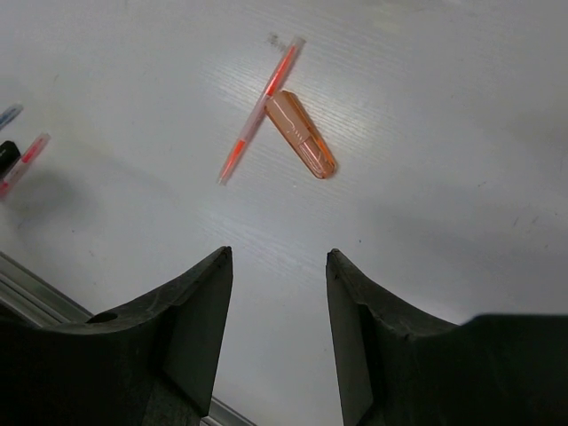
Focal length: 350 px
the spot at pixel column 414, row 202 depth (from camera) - 29.1 centimeters.
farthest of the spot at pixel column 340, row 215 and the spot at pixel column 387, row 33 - The spot at pixel column 340, row 215.
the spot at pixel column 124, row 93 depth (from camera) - 37.1 centimeters.
